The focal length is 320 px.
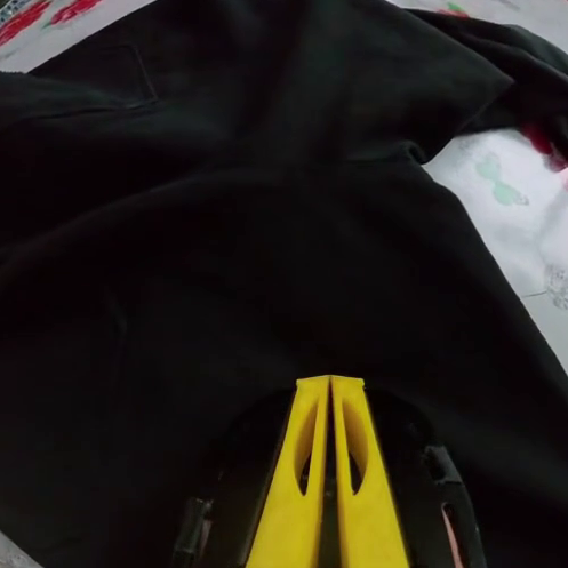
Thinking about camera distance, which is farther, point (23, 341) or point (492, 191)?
point (492, 191)

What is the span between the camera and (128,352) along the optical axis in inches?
6.65

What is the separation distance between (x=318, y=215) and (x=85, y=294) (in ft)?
0.47

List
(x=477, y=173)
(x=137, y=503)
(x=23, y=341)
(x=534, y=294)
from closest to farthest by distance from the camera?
(x=137, y=503) → (x=23, y=341) → (x=534, y=294) → (x=477, y=173)

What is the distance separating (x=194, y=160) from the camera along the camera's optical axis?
0.619ft

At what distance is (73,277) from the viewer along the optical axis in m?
0.17

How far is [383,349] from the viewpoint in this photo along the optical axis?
0.17 meters

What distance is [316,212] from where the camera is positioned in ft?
0.61

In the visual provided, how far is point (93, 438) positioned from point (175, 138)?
18.1cm

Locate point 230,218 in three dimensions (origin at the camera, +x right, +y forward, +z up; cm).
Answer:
(-3.0, 18.2, 3.7)

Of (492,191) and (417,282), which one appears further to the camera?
(492,191)

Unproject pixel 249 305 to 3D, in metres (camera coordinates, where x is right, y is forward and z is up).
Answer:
(-0.019, 0.174, -0.011)

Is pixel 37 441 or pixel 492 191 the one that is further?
pixel 492 191

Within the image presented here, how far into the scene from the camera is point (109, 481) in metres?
0.14

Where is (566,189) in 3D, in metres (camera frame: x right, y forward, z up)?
(0.263, 0.240, 0.118)

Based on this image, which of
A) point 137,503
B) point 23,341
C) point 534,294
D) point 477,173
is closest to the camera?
point 137,503

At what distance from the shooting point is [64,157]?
0.547 feet

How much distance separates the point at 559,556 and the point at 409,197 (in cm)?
28.0

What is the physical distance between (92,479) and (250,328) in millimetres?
129

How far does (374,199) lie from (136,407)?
0.18 m

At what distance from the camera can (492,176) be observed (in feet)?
0.78

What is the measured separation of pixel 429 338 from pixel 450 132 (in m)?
0.15

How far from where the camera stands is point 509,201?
0.754 feet
